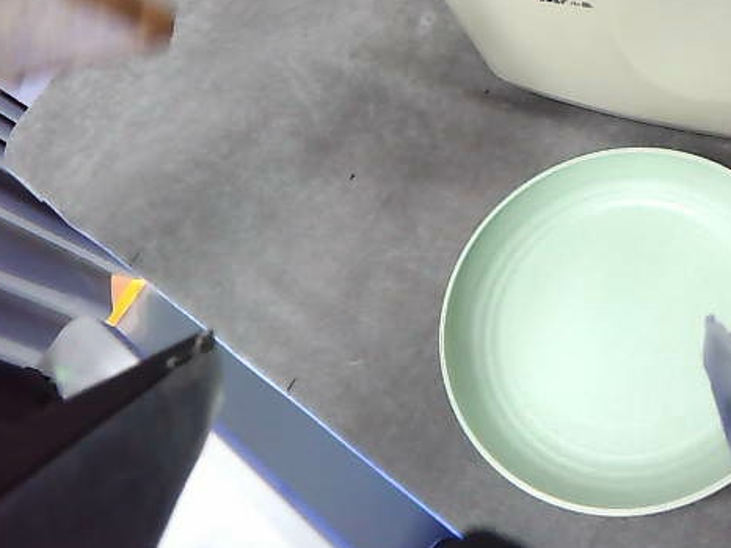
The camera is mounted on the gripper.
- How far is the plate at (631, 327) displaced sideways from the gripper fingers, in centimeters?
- 8.8 centimeters to the right
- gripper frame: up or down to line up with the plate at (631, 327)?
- down
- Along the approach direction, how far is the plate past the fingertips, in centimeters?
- 22.2 centimeters
